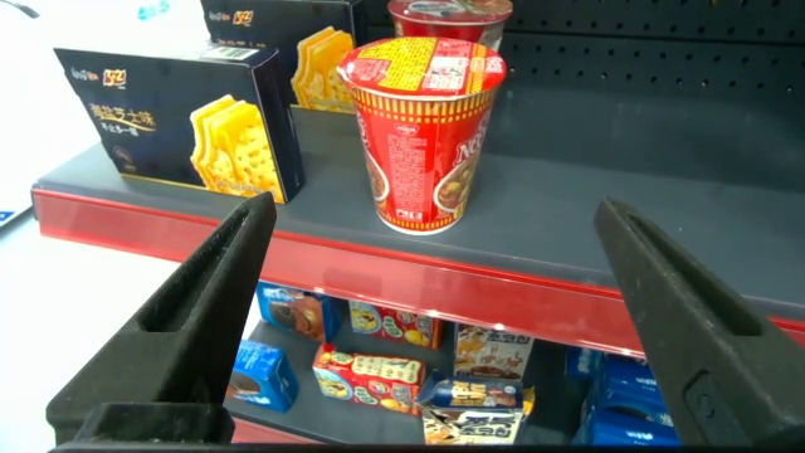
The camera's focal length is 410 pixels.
The object referred to as the noodle cup located at (x=423, y=81) is roughly 0.12 m long.
To fit around the noodle cup located at (x=423, y=81), the fingers should spread 0.08 m.
The vector from the noodle cup located at (x=423, y=81) to the black biscuit box located at (x=189, y=108) has a length of 0.16 m.
